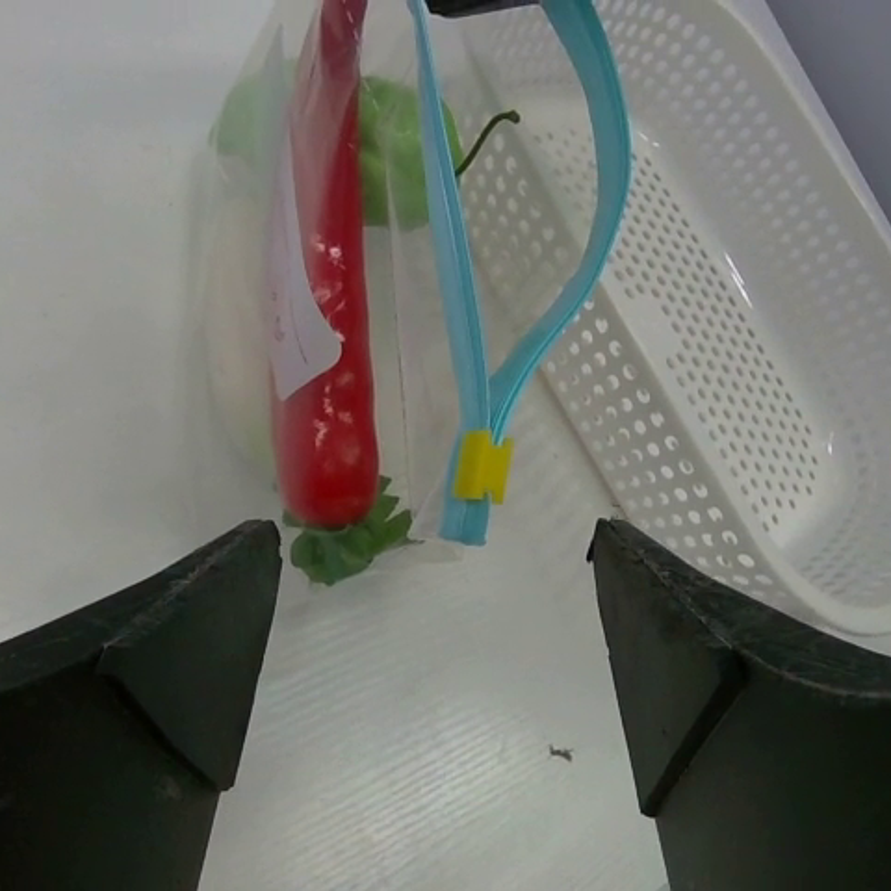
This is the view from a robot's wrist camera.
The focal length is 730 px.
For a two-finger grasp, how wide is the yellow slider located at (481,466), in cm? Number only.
1.1
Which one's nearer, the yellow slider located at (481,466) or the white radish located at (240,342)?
yellow slider
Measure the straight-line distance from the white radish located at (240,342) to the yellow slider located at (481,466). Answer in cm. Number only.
18.1
